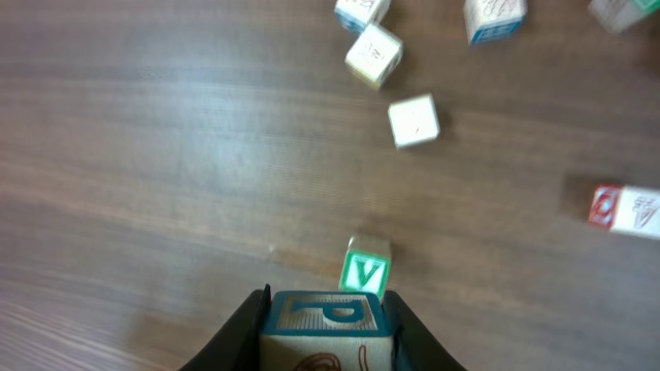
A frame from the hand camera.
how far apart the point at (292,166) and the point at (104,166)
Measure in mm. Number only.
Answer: 200
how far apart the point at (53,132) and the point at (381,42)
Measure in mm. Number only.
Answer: 348
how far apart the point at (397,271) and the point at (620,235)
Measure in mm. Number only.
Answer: 167
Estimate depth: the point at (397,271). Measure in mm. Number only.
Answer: 281
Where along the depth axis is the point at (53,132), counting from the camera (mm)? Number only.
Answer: 349
